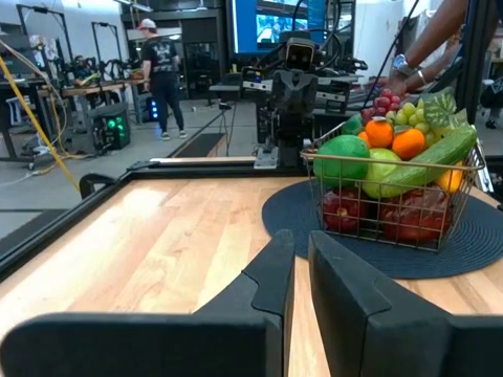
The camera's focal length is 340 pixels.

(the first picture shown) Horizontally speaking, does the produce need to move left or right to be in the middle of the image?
left
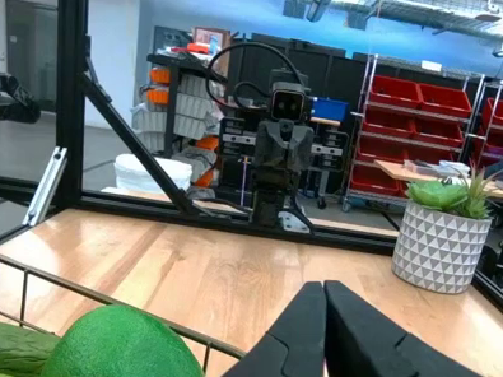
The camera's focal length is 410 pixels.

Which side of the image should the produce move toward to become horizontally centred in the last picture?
right
